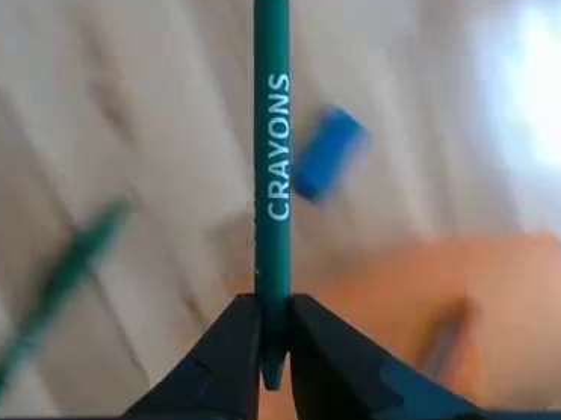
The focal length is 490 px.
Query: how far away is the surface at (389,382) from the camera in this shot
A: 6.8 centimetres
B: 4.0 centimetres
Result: A
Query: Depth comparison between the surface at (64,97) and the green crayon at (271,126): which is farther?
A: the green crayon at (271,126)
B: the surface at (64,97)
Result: B
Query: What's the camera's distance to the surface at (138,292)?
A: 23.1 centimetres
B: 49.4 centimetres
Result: A
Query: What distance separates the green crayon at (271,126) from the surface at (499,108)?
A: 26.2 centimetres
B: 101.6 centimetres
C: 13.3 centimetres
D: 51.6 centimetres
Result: A
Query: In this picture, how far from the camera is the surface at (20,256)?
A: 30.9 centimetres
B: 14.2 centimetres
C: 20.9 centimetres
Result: C
